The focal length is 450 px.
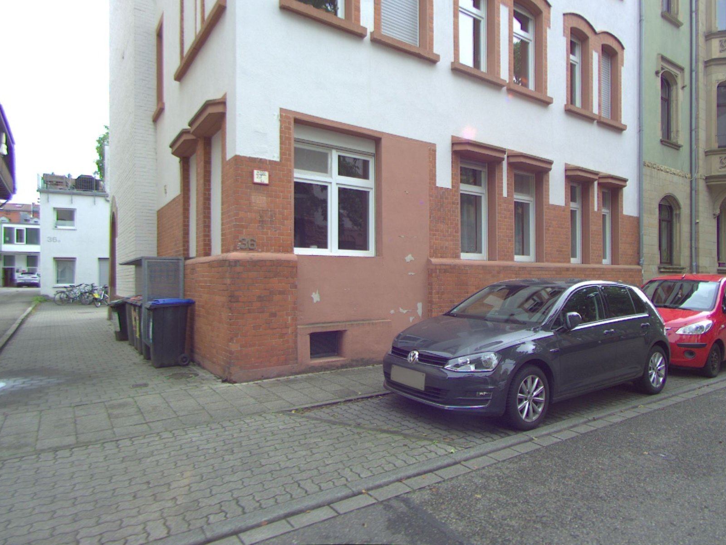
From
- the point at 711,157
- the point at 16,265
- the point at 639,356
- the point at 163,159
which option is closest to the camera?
the point at 639,356

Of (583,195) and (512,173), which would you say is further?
(583,195)

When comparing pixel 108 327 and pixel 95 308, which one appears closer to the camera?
pixel 108 327

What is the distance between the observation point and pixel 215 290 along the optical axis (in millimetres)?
6231

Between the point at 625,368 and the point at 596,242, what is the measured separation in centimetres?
697

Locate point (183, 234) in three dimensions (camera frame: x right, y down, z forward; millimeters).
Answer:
(-3533, -726, 8755)

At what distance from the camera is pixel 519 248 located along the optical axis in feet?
34.9

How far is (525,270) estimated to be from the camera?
31.6ft

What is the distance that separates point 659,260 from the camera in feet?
45.8

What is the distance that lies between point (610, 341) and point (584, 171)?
6759 millimetres

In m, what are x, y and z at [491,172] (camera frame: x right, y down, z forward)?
(2.64, -1.98, 9.28)

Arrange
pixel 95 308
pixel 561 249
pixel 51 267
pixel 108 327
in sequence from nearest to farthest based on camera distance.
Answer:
pixel 561 249
pixel 108 327
pixel 95 308
pixel 51 267

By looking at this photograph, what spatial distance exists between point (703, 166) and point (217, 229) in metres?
15.8

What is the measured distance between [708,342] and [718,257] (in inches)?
450

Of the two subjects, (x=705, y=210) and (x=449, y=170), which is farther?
(x=705, y=210)

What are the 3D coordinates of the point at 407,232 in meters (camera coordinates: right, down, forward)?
(0.78, -0.67, 7.92)

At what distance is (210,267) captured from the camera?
6482mm

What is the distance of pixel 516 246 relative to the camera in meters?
10.6

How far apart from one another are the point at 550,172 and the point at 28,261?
2249 inches

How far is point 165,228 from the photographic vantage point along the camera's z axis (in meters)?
9.77

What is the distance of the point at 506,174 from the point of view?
376 inches

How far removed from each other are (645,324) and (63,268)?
1259 inches

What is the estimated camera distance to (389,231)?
7692 millimetres
